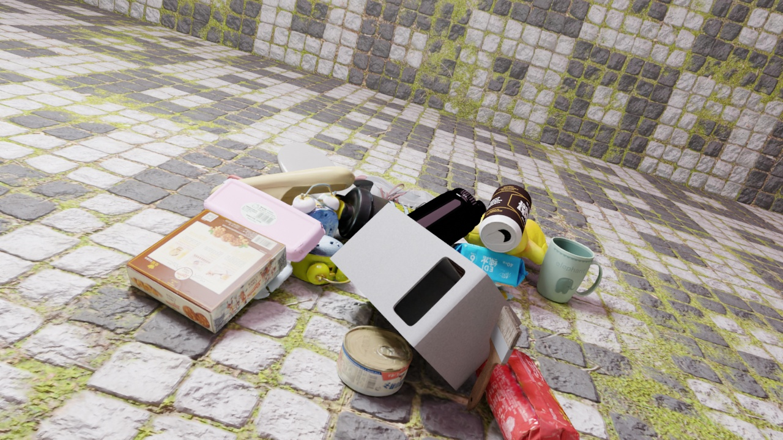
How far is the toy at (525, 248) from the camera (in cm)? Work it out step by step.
Edge pixels: (470, 231), (545, 255)
Actual span across the view ≈ 15.3 cm
Span in the image = √((545 - 470)² + (255 - 231)²) = 79 px
Focal length ≈ 560 px
Distance = focal length · actual span / span in the image = 560 · 15.3 / 79 = 108.5 cm
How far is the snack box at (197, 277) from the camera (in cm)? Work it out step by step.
Edge pixels: (126, 268), (286, 259)
Actual span across the view ≈ 20.9 cm
Span in the image = √((286 - 126)² + (268 - 259)²) = 160 px
Distance = focal length · actual span / span in the image = 560 · 20.9 / 160 = 73.2 cm
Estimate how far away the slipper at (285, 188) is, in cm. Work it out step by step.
Edge pixels: (241, 181), (351, 171)
Actual span across the view ≈ 19.1 cm
Span in the image = √((351 - 241)² + (181 - 171)²) = 110 px
Distance = focal length · actual span / span in the image = 560 · 19.1 / 110 = 97.2 cm
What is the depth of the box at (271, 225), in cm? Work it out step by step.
Edge pixels: (206, 199), (290, 274)
Actual span across the view ≈ 16.8 cm
Span in the image = √((290 - 206)² + (274 - 199)²) = 113 px
Distance = focal length · actual span / span in the image = 560 · 16.8 / 113 = 83.3 cm
